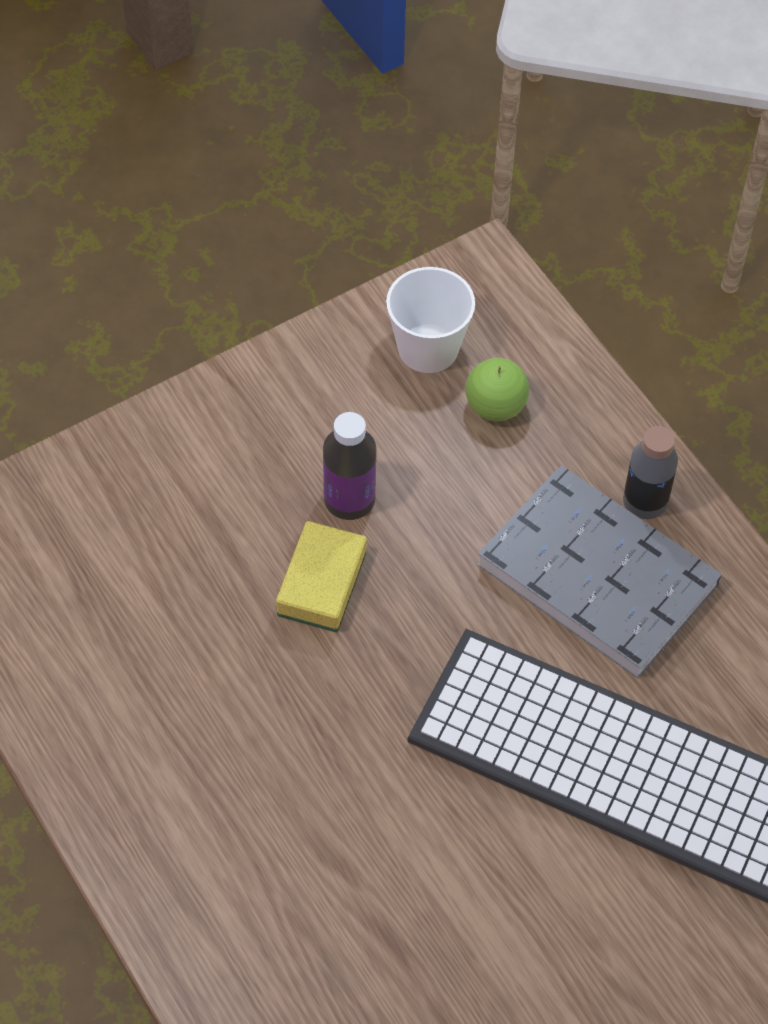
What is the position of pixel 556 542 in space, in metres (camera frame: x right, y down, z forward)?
(0.170, 0.030, 2.152)

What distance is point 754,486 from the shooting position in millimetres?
3309

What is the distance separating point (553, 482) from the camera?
7.179ft

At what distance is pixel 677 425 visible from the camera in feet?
11.041

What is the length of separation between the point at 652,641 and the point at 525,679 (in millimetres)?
128

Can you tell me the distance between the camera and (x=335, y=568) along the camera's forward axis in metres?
2.123

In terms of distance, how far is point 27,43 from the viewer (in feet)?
12.338

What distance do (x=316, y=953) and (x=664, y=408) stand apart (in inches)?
63.46

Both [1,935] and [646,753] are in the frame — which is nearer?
[646,753]

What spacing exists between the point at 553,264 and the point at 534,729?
5.236 feet

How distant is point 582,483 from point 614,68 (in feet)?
3.707

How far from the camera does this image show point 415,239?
11.641 ft

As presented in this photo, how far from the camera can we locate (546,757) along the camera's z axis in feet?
6.679

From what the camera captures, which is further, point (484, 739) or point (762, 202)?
point (762, 202)

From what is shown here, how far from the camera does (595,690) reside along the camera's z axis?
2.076 m

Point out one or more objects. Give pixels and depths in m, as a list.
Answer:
- sponge (321, 576): 2.118 m

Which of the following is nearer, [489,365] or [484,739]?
[484,739]

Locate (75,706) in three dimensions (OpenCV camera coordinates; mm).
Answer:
(-293, 185, 2075)
